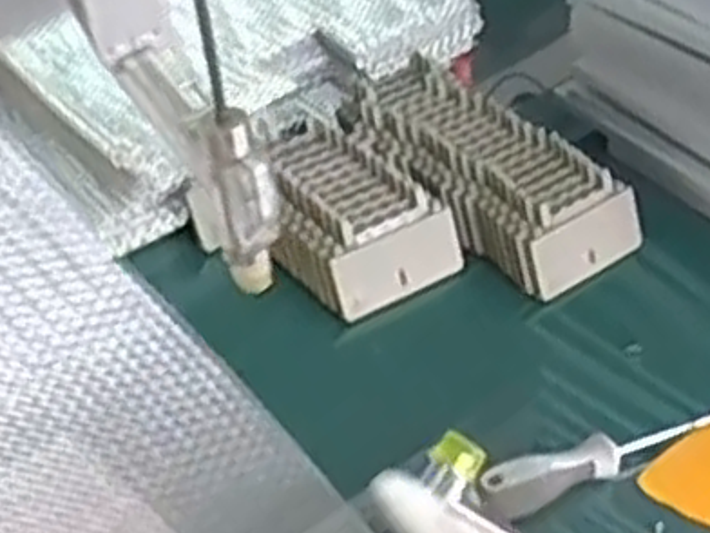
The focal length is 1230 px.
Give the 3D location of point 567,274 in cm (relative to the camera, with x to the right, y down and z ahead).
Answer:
(12.8, 0.5, 72.7)

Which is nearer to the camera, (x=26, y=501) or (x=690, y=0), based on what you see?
(x=26, y=501)

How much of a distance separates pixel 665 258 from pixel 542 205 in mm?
135

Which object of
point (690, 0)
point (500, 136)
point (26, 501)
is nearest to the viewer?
point (26, 501)

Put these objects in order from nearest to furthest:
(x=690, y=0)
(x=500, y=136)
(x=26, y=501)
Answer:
(x=26, y=501)
(x=690, y=0)
(x=500, y=136)

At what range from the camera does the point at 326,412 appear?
108.3 centimetres

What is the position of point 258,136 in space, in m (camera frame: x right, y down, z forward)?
(-0.058, -0.078, 0.747)

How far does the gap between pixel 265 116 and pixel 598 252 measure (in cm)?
21.9

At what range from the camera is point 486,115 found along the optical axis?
0.770 meters

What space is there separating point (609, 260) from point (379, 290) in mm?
144

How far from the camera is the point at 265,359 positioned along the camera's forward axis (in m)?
1.055

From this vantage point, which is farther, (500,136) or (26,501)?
(500,136)

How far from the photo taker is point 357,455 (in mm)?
1091

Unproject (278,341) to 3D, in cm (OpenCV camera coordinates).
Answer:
(-6.4, 6.4, 105.3)

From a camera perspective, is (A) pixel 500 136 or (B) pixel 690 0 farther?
(A) pixel 500 136

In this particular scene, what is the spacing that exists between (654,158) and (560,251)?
0.106 meters

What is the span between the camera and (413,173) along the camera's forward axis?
743 millimetres

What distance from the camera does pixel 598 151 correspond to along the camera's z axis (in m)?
0.817

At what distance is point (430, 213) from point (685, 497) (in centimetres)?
22.0

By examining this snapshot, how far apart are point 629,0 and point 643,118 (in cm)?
9.2

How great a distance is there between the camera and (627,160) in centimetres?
80.5

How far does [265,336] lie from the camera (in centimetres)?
105.3

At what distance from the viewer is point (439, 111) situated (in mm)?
775
